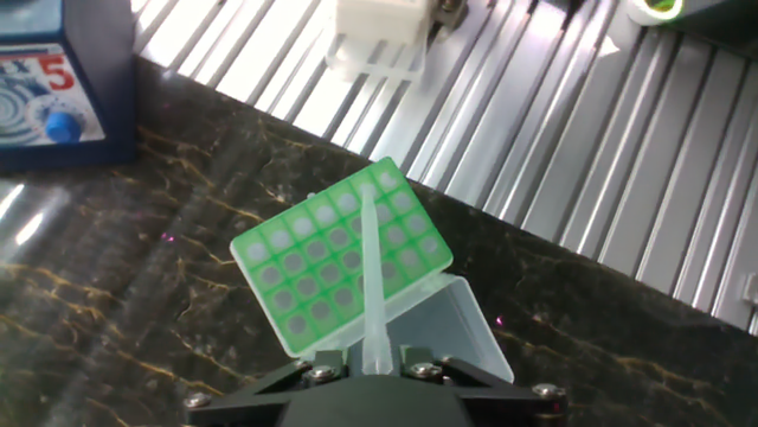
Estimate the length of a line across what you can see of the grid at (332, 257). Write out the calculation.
Real size ≈ 12.1 cm
Edges: (260, 299), (421, 207)
Size in the image = sqrt((421 - 260)^2 + (299 - 207)^2) = 185 px
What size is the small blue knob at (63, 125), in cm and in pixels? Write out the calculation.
Real size ≈ 2.2 cm
Edges: (63, 113), (63, 142)
Size in the image = 142 - 113 = 29 px
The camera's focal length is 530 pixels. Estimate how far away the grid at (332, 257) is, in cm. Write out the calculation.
Distance from the camera = focal length * real size / size in the image = 530 * 12.1 / 185 = 34.7 cm
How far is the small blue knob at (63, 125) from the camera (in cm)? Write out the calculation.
Distance from the camera = focal length * real size / size in the image = 530 * 2.2 / 29 = 40.2 cm
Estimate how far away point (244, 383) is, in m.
0.445
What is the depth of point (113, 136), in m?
0.441
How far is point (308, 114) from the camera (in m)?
0.515
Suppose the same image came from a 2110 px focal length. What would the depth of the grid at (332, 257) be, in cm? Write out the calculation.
Distance from the camera = focal length * real size / size in the image = 2110 * 12.1 / 185 = 138.0 cm
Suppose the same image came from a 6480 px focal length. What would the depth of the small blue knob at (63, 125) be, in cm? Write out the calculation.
Distance from the camera = focal length * real size / size in the image = 6480 * 2.2 / 29 = 491.6 cm
